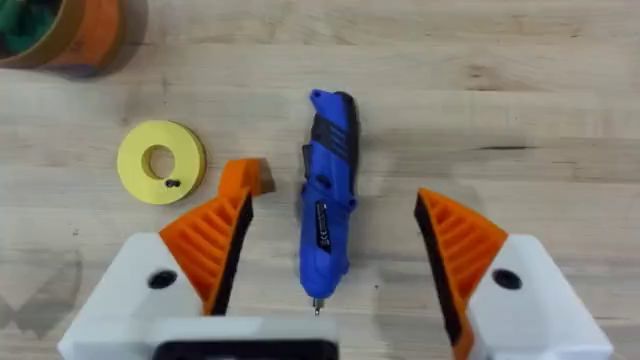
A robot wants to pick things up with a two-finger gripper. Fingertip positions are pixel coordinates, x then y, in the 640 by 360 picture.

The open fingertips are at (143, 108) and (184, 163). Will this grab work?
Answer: No

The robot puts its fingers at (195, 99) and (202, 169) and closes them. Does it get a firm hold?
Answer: No

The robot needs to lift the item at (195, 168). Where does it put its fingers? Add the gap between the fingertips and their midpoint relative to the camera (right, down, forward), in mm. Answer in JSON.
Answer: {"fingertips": [[164, 111], [165, 159]], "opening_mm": 51, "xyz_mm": [-170, -41, 391]}

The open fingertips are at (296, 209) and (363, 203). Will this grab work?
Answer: Yes

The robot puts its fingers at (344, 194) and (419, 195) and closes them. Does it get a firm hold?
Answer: No

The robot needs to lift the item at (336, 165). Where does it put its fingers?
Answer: [[292, 191], [367, 192]]

